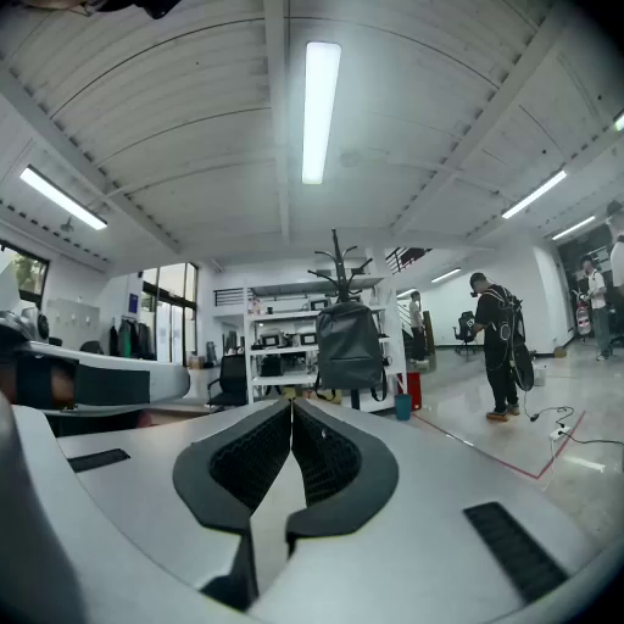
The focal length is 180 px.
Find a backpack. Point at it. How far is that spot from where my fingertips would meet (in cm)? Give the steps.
Where the fingertips would meet: pixel (280, 399), depth: about 10.7 cm
Backpack: pixel (349, 341), depth: about 81.5 cm
Ahead = object depth - fingertip depth = 81.5 - 10.7 = 70.8 cm
Right of the fingertips: about 26.9 cm
Down from the fingertips: about 8.1 cm
Distance = sqrt(ahead^2 + right^2 + down^2) = sqrt(70.8^2 + 26.9^2 + 8.1^2) = 76.2 cm
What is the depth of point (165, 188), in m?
1.579
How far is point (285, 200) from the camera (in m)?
1.873
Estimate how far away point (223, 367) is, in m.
2.427
